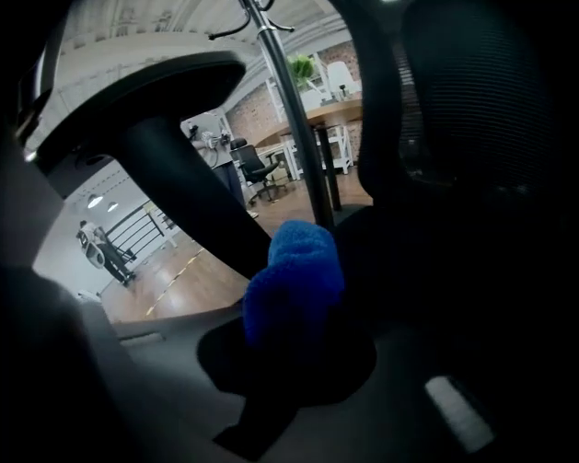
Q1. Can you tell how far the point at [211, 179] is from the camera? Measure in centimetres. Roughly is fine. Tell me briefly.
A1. From the viewpoint of this photo, the point at [211, 179] is 11 cm away.

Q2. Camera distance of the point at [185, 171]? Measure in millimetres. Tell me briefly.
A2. From the lens, the point at [185, 171] is about 91 mm away.

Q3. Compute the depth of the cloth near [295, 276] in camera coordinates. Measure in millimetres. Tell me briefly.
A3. The camera is separated from the cloth near [295, 276] by 79 mm.

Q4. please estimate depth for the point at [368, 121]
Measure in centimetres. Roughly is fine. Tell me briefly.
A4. From the viewpoint of this photo, the point at [368, 121] is 12 cm away.

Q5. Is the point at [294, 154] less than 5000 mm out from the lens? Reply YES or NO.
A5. YES

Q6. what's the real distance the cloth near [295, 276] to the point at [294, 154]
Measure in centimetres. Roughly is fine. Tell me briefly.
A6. The cloth near [295, 276] and the point at [294, 154] are 270 cm apart.

